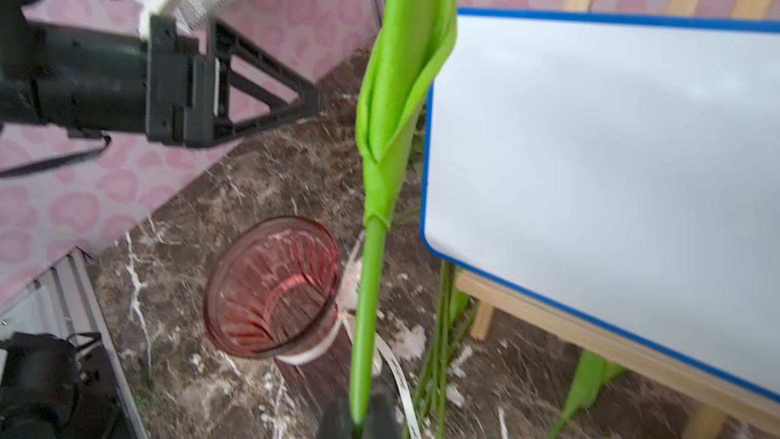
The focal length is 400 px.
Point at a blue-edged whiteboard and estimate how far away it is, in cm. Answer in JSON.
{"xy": [676, 174], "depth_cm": 25.0}
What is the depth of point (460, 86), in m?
0.32
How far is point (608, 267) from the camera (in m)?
0.30
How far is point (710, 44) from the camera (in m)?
0.22
